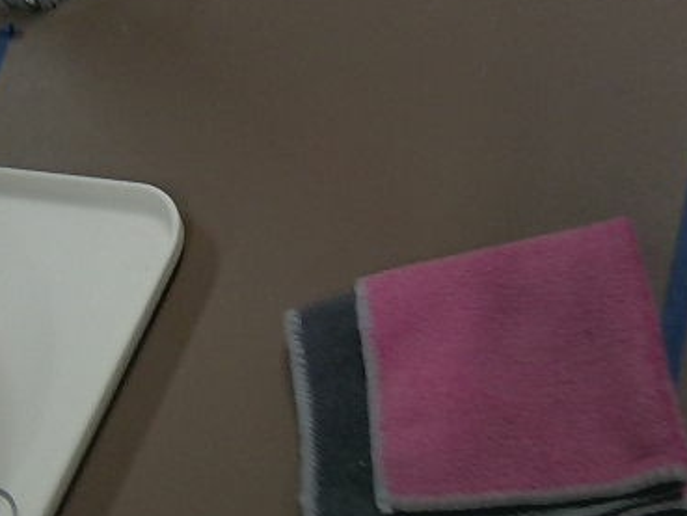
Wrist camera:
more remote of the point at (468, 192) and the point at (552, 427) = point at (468, 192)
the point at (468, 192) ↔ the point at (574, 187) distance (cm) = 4.5
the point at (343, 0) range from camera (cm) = 48.0
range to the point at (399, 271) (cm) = 36.2
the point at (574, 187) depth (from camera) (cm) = 36.1
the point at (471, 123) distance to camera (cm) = 40.1
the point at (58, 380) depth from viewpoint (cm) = 40.7
